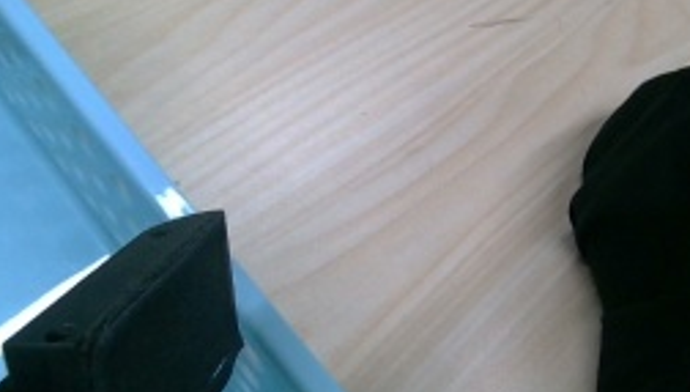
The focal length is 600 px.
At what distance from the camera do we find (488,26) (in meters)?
0.274

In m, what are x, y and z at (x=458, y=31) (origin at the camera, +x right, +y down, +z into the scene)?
(0.052, -0.075, 0.269)

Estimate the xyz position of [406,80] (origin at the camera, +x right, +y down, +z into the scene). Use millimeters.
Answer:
(27, -48, 251)

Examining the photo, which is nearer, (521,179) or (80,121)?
(80,121)

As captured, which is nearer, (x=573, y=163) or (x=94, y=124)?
(x=94, y=124)

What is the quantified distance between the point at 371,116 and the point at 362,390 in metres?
0.107

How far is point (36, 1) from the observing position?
24.8cm

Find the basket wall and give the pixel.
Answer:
(88, 157)

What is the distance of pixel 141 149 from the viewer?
12.5cm

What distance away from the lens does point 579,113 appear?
254 millimetres

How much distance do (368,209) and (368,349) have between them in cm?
5.1

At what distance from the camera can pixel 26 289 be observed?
192 millimetres

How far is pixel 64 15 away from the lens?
0.809 feet

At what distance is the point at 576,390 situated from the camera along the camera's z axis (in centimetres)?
19.4

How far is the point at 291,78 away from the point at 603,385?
163mm

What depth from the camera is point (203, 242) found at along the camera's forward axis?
0.088 metres

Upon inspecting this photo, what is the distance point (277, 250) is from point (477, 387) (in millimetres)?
82

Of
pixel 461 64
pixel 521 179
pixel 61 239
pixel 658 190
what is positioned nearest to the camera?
pixel 658 190
